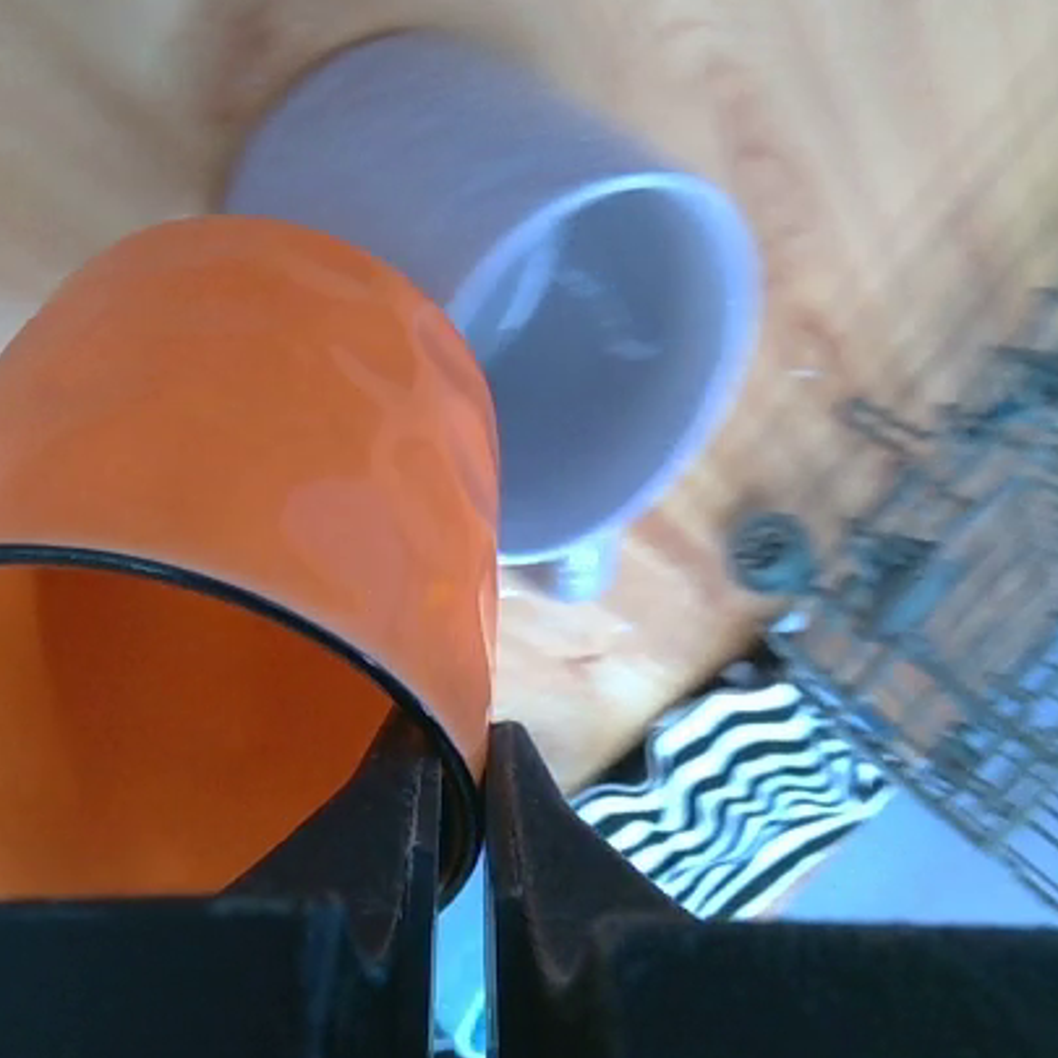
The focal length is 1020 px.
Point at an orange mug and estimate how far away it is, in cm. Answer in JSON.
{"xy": [189, 544], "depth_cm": 10.5}
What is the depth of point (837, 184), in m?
0.355
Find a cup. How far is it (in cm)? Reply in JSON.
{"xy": [596, 278], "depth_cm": 26.2}
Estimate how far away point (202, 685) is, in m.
0.177
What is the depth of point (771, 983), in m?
0.032
